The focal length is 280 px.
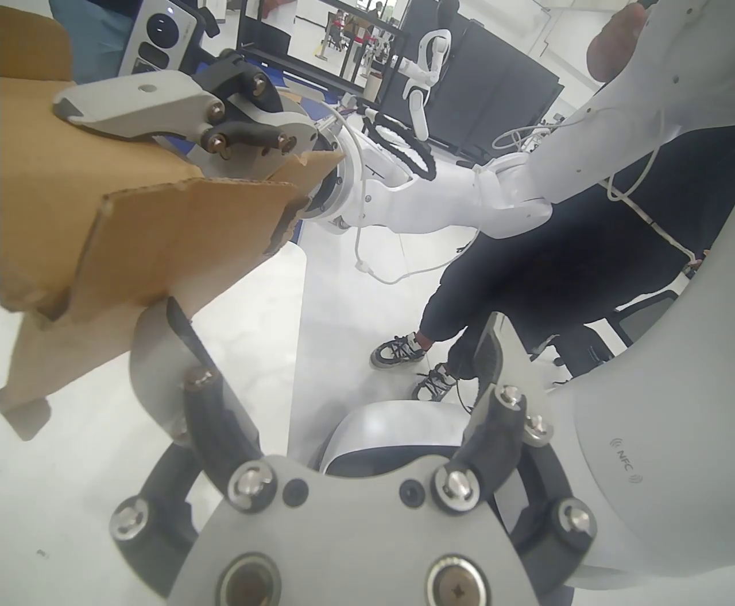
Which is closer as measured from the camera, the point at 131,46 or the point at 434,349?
the point at 131,46

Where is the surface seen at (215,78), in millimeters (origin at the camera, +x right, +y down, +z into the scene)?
(-58, -92, 107)

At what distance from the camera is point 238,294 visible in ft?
1.487

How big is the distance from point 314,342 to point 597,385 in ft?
3.619

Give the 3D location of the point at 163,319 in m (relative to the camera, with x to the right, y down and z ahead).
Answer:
(-0.066, 0.006, 0.091)

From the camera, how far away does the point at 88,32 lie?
2.135ft

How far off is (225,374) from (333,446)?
0.470m

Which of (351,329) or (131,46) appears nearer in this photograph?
(131,46)

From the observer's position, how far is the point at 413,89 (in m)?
2.673

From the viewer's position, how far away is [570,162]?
1.050 feet

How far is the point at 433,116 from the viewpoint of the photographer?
11.101 ft

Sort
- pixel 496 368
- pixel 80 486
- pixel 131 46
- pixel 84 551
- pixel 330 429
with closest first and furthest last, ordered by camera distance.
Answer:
pixel 496 368, pixel 131 46, pixel 84 551, pixel 80 486, pixel 330 429

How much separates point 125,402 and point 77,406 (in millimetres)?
47

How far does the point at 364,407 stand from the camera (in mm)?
816

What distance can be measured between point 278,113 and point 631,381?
36.4cm

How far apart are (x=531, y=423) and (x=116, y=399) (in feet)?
1.319

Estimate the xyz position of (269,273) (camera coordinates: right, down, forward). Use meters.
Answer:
(-0.162, -0.055, 0.508)

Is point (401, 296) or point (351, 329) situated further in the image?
point (401, 296)

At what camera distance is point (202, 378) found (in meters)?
0.078

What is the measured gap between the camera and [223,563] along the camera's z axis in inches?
1.80

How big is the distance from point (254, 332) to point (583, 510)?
416mm

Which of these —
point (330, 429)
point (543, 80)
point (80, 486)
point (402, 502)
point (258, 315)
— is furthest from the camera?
point (543, 80)

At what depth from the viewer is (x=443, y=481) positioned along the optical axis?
5.7 cm
